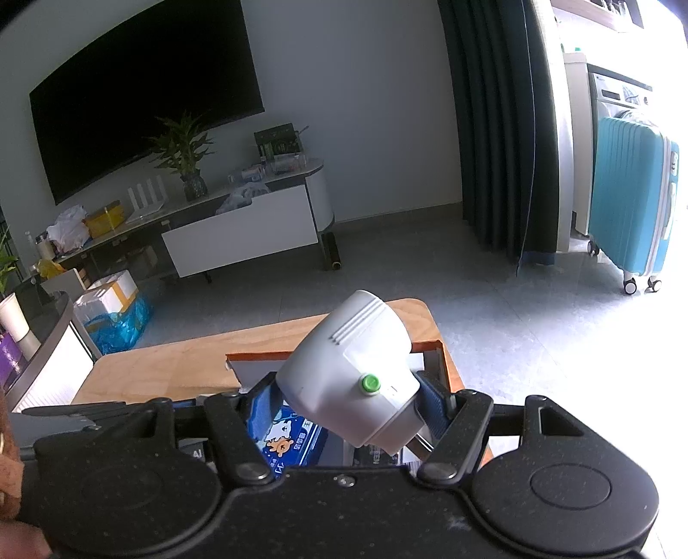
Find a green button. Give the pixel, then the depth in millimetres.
column 370, row 384, 99 mm
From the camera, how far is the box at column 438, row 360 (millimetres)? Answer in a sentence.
From the lens, the box at column 438, row 360 is about 266 mm away.
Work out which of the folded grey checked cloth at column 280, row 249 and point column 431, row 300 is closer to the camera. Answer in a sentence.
I'd need a view that shows the folded grey checked cloth, and this one doesn't.
